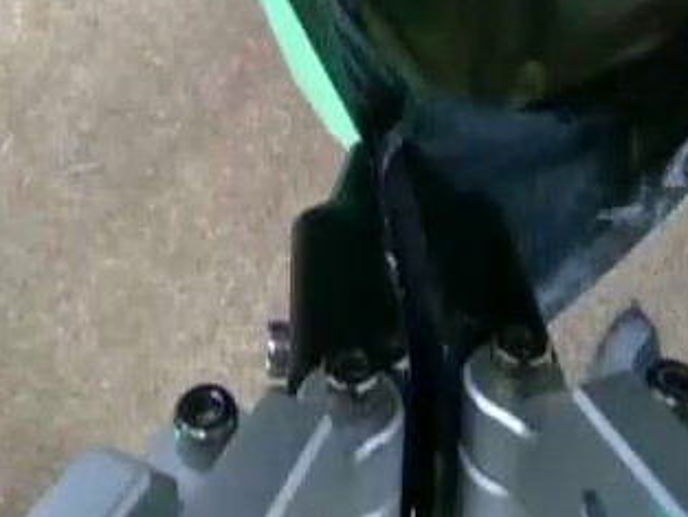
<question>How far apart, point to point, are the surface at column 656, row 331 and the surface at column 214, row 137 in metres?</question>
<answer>0.253 metres</answer>
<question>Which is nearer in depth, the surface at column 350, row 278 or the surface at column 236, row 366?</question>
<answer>the surface at column 350, row 278</answer>
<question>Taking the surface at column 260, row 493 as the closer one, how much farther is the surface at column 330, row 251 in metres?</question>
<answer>0.042 metres</answer>
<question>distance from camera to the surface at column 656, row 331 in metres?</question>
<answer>0.395 metres</answer>
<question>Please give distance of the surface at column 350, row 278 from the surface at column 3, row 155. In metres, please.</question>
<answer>0.321 metres</answer>
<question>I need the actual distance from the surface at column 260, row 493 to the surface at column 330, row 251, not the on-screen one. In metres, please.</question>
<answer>0.046 metres</answer>
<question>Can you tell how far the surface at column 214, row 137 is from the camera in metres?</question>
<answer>0.394 metres</answer>
